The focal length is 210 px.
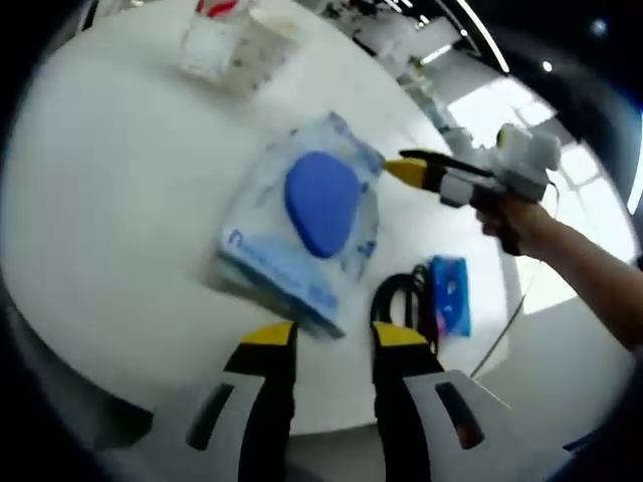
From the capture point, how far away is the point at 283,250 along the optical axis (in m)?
0.142

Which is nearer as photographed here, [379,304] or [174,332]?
[174,332]

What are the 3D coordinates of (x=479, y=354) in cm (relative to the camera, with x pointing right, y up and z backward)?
(41.3, -32.6, -41.4)

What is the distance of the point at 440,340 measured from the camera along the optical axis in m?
0.271

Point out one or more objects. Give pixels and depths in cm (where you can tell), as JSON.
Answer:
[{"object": "tissue pack", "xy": [301, 227], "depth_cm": 15.6}, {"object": "small blue packet", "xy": [450, 293], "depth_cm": 28.5}, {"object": "black cable", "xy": [396, 295]}]

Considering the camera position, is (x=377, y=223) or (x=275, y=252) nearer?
(x=275, y=252)

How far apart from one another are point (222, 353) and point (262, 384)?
0.179ft

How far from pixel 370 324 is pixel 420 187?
0.485 ft

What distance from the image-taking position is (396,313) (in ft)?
0.706

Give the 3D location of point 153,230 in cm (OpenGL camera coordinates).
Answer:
(-10.3, 0.4, -9.3)

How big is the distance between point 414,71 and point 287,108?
353.4cm

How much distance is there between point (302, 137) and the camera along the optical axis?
0.188 m

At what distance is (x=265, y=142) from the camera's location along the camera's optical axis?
170 mm

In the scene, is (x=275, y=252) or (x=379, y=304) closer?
(x=275, y=252)

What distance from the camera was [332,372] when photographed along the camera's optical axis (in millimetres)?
141

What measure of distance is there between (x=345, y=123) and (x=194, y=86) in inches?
7.16

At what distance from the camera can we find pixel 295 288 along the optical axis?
12.7cm

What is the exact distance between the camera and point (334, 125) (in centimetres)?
22.6
